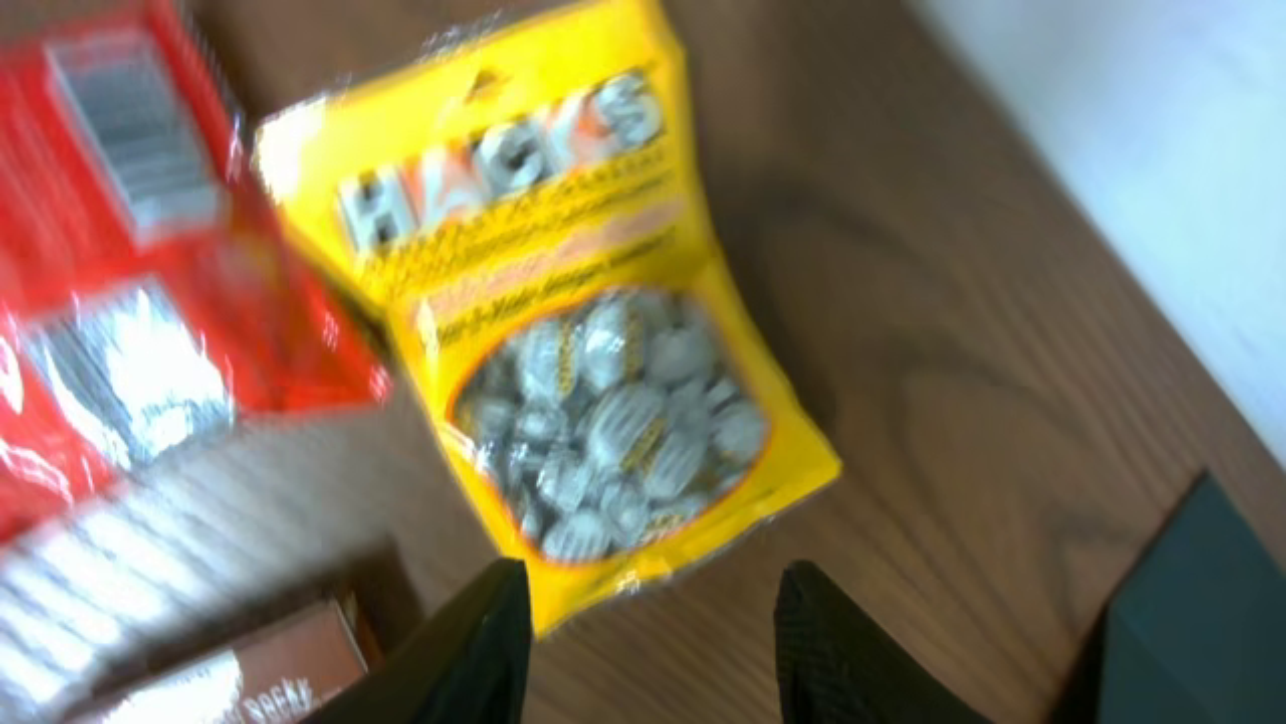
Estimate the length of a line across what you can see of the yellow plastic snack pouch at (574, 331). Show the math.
True span ≈ 15.9 cm
Opposite edges: (444, 56), (684, 563)
Span in the image = √((684 − 444)² + (563 − 56)²) = 561 px
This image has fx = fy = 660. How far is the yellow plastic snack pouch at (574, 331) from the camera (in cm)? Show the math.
Depth = focal length × true span ÷ span in the image = 660 × 15.9 ÷ 561 = 18.7 cm
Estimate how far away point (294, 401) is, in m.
0.164
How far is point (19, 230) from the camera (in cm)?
14.1
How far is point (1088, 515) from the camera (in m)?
0.280
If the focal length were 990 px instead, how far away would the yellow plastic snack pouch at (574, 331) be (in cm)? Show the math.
Depth = focal length × true span ÷ span in the image = 990 × 15.9 ÷ 561 = 28.1 cm
